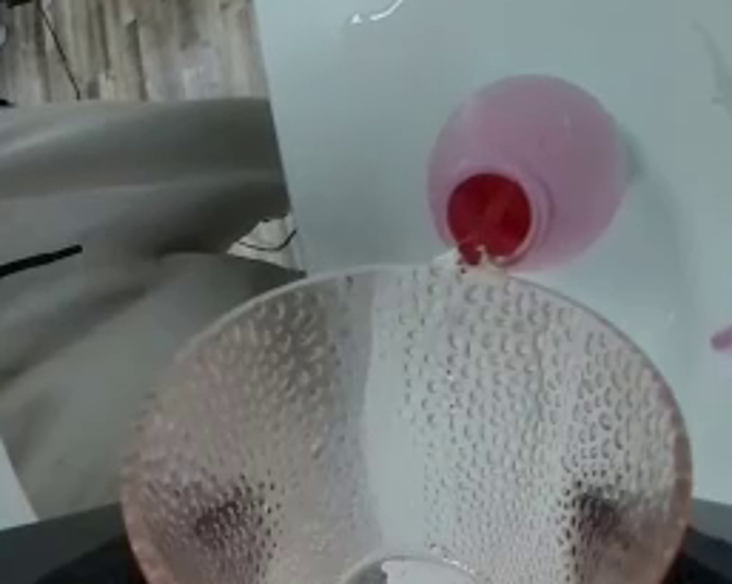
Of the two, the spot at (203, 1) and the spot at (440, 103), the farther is the spot at (203, 1).
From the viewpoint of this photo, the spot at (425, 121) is 250 millimetres away.
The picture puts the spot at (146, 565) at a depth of 52 millimetres.
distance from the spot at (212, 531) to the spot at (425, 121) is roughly 238 millimetres
